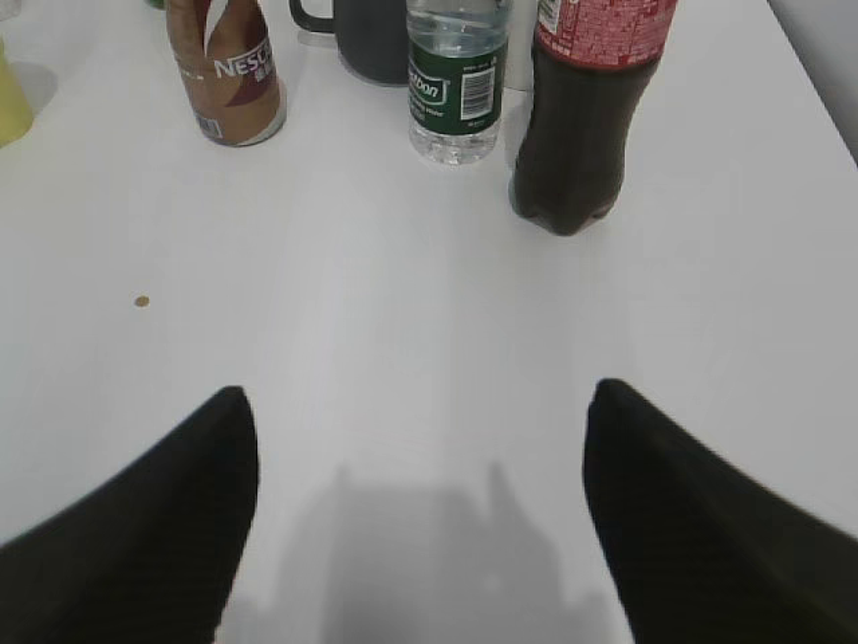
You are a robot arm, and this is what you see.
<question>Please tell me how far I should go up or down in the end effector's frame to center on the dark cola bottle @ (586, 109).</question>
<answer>Up: 0.027 metres.</answer>
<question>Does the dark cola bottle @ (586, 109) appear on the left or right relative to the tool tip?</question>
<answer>Right.</answer>
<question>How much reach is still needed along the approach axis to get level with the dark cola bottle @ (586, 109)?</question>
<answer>0.207 metres.</answer>
